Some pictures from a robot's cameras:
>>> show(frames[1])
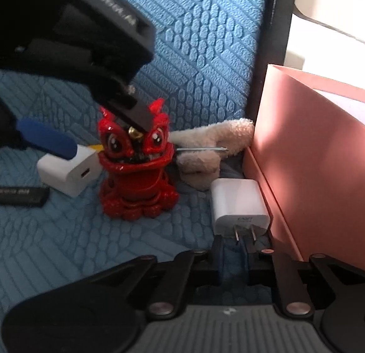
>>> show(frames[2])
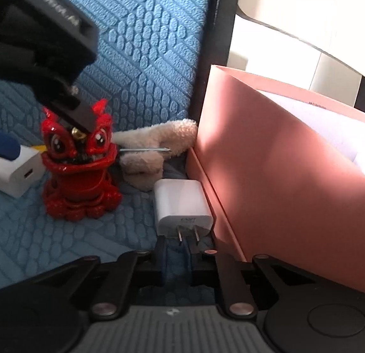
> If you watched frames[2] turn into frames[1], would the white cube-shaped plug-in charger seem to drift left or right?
Right.
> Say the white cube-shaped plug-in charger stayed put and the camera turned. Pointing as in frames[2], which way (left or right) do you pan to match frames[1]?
Left.
